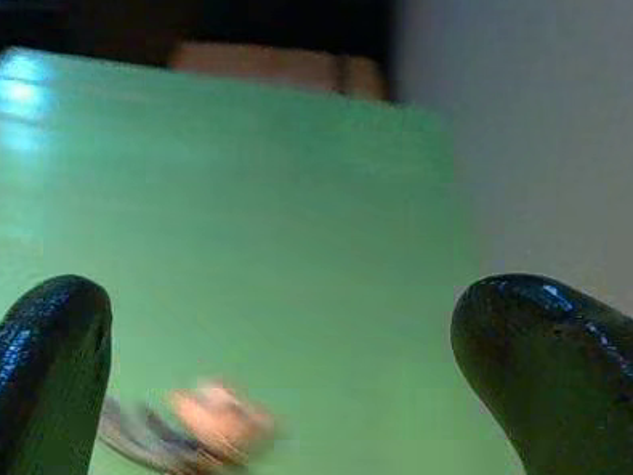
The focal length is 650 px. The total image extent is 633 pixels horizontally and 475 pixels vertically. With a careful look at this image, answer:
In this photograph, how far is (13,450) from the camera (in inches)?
2.37

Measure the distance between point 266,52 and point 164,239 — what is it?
62.7cm

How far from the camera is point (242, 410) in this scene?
327 millimetres

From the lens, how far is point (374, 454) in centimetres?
32.1

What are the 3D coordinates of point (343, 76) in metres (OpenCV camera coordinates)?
(0.036, -0.229, 0.946)

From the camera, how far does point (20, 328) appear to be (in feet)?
0.251

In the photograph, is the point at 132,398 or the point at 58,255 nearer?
the point at 132,398

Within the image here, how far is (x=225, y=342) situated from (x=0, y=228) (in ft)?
0.601

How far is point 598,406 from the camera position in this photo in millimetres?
76

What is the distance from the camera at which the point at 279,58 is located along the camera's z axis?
0.976m

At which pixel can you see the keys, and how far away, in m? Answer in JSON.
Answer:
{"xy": [177, 438], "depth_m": 0.308}

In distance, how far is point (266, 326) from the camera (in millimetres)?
383

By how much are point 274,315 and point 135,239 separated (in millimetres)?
115

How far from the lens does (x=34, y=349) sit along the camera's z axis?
0.073 metres

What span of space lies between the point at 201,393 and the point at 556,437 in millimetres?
269

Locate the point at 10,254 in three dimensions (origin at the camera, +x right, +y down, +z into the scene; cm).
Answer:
(-19.8, 1.1, 40.3)

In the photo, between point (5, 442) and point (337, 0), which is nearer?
point (5, 442)

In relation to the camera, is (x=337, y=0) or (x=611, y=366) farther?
(x=337, y=0)
